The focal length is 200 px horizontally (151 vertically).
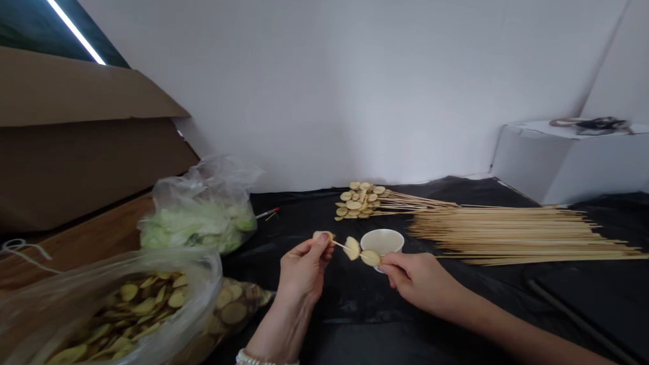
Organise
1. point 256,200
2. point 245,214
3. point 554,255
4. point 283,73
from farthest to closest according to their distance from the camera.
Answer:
point 256,200, point 283,73, point 245,214, point 554,255

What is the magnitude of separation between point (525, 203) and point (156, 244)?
0.809 metres

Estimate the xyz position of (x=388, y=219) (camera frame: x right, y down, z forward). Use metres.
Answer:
(0.166, 0.129, 0.494)

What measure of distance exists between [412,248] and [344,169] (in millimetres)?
404

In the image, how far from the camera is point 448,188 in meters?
0.571

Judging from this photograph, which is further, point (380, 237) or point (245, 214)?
point (245, 214)

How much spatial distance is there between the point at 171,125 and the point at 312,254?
1.971 ft

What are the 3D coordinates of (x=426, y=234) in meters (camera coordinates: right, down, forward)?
(0.223, 0.152, 0.399)

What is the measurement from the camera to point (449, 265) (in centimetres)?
31.7

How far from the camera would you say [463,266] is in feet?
1.009

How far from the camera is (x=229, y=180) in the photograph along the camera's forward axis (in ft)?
1.616

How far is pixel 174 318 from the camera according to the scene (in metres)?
0.250

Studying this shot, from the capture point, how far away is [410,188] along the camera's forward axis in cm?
62.6

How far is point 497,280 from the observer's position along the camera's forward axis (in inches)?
10.38

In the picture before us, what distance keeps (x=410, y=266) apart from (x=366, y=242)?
0.116 metres

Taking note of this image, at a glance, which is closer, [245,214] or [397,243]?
[397,243]

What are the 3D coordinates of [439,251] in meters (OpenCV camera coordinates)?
(0.224, 0.180, 0.352)

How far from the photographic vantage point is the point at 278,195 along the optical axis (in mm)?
761

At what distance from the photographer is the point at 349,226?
0.504 m

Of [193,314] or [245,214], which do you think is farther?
[245,214]

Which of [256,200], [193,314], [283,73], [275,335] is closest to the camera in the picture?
[275,335]

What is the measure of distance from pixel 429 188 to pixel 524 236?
0.992 ft

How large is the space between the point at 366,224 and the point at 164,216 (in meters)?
0.407
